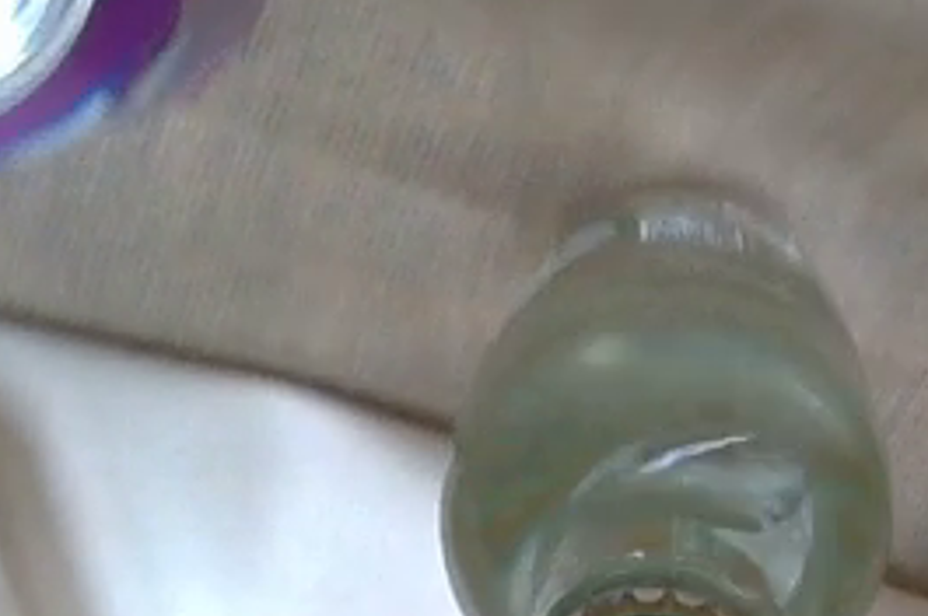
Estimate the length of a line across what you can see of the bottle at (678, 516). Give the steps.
Real size ≈ 6.0 cm
Edges: (452, 576), (882, 464)
Size in pixels = √((882 − 452)² + (576 − 464)²) = 444 px
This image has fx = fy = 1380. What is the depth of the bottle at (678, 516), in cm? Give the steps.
Depth = focal length × real size ÷ size in pixels = 1380 × 6.0 ÷ 444 = 18.6 cm
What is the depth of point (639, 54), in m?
0.283
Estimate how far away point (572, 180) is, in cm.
28.7
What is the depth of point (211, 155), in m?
0.272
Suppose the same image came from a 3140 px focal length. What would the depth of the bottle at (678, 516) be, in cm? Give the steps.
Depth = focal length × real size ÷ size in pixels = 3140 × 6.0 ÷ 444 = 42.4 cm
